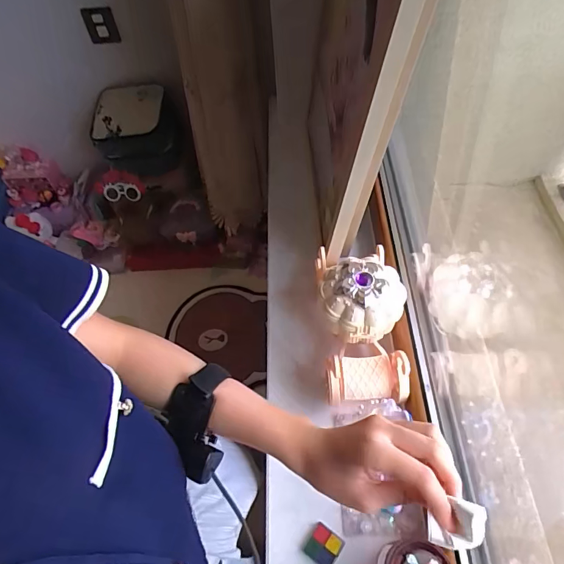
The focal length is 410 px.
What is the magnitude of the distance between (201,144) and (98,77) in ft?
1.203

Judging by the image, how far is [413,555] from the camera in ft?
1.380

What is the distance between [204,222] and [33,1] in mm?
775

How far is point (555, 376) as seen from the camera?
1.178 metres

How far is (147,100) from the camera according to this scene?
124.3 centimetres

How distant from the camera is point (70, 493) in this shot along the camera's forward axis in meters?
0.218

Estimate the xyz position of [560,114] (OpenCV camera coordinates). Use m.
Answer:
(0.919, -0.553, 1.369)

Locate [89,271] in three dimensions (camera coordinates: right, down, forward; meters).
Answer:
(-0.140, -0.008, 0.302)

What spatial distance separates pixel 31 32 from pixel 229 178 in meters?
0.711

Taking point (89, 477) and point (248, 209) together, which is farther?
point (248, 209)

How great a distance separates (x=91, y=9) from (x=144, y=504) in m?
1.311

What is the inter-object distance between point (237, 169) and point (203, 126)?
15.7 centimetres

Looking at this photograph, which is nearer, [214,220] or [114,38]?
[114,38]

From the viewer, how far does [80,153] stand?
1.416m

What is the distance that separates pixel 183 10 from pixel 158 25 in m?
0.113

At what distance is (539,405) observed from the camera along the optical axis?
1.136m

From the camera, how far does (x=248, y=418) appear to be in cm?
33.8

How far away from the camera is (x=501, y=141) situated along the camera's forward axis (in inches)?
57.84

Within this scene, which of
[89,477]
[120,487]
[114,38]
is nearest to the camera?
[89,477]

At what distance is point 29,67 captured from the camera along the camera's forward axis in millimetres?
1287

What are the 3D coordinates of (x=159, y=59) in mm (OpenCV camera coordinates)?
(-342, -618, 1152)

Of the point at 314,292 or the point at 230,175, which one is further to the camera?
the point at 230,175

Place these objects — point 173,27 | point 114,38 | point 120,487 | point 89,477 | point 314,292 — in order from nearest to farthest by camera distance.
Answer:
point 89,477
point 120,487
point 314,292
point 173,27
point 114,38
